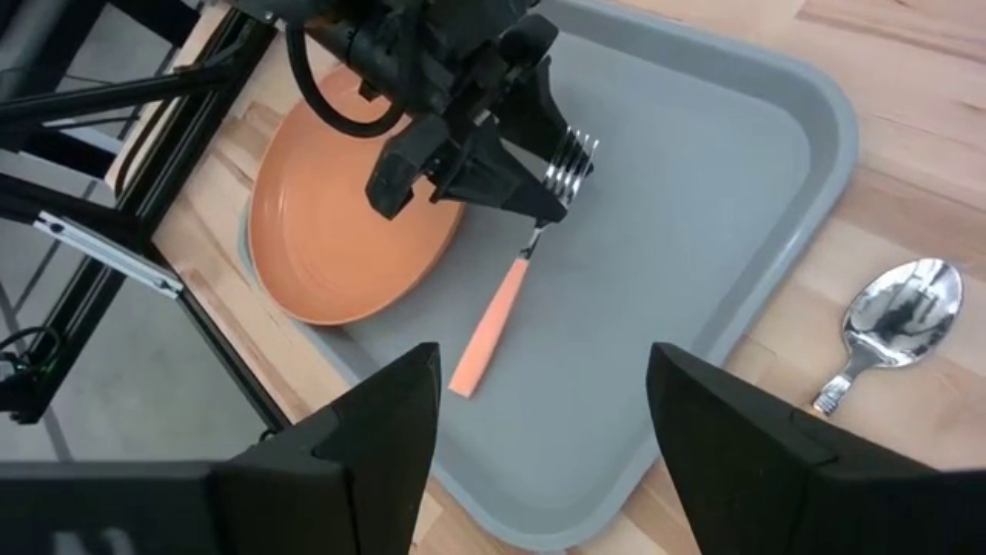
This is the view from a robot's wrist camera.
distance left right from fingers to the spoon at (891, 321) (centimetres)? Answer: 20.4cm to the right
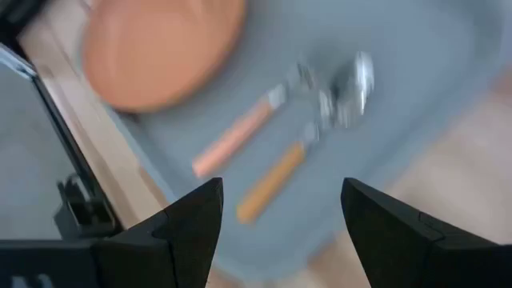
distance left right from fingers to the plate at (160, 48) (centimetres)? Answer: 14.6cm to the left
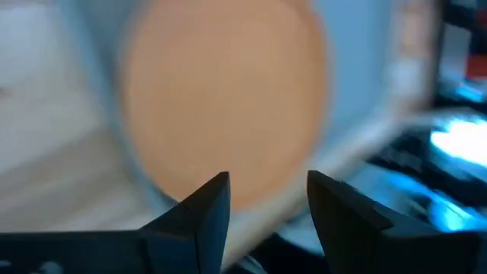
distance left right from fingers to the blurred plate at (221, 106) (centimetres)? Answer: 3.8cm to the left
